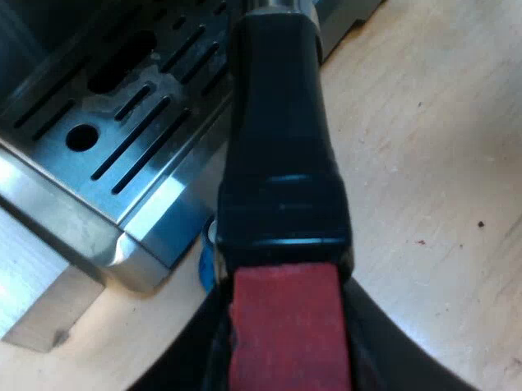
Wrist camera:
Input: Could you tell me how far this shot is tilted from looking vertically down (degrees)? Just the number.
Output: 26
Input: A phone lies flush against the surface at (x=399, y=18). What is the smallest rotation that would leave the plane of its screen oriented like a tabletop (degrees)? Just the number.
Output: 0
